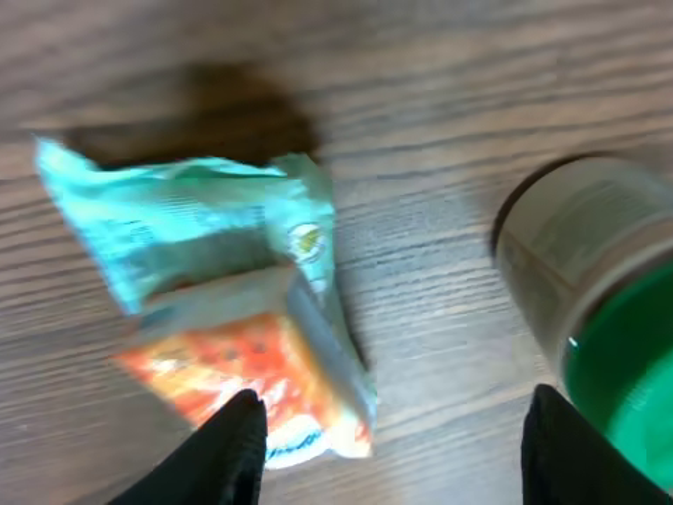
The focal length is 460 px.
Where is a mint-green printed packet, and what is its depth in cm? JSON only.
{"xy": [182, 223], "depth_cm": 12.3}
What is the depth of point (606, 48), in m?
0.140
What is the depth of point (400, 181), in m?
0.157
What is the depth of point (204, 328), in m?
0.121
